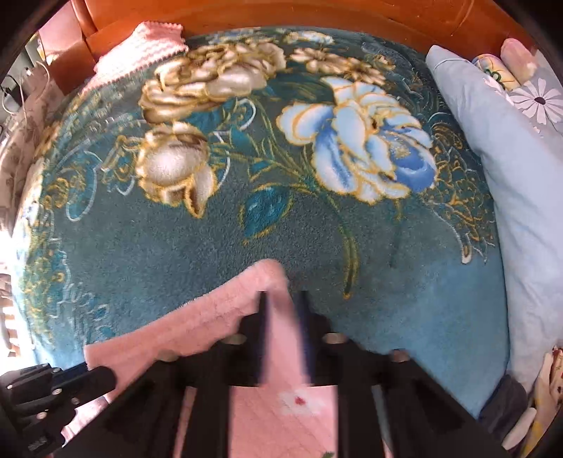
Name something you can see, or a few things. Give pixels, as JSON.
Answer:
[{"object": "pink-and-white knit cloth", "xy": [140, 53]}]

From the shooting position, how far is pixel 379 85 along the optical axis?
23.7cm

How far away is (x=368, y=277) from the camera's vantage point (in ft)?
0.542

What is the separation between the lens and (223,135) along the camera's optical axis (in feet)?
0.644

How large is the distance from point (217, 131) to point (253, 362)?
209 mm

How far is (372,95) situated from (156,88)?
0.304 metres

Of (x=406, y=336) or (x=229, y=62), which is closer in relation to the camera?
(x=406, y=336)

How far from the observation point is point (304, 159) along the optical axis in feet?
0.633

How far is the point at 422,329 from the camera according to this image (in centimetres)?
15.4

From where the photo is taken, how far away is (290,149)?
0.195 m

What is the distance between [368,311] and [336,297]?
0.099 ft

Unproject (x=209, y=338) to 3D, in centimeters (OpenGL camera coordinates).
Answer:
(-4.8, -6.6, -13.2)

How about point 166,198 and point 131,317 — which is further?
point 166,198

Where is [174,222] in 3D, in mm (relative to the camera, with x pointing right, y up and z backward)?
(-90, 16, -168)

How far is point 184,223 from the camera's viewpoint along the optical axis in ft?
0.554

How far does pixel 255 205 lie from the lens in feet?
0.583

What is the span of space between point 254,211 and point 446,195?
21.9 cm

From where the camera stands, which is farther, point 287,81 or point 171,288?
point 287,81
